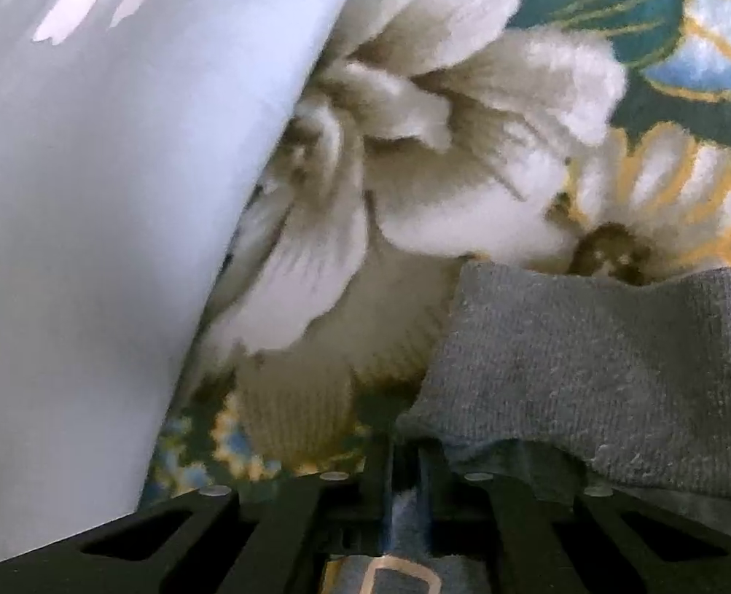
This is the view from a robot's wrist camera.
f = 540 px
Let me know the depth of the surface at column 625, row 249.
~6.1 inches.
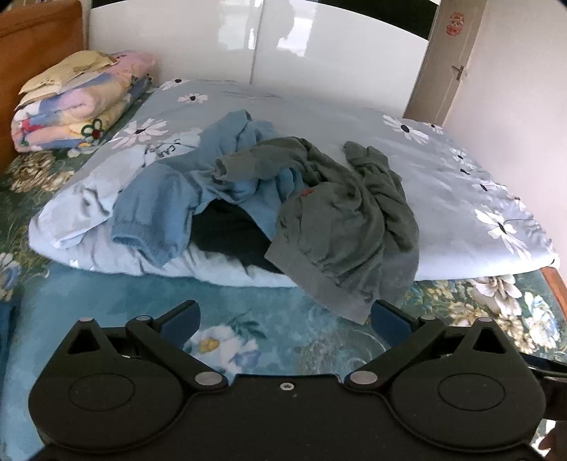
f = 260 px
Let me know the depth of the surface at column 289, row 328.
~15.5 inches.
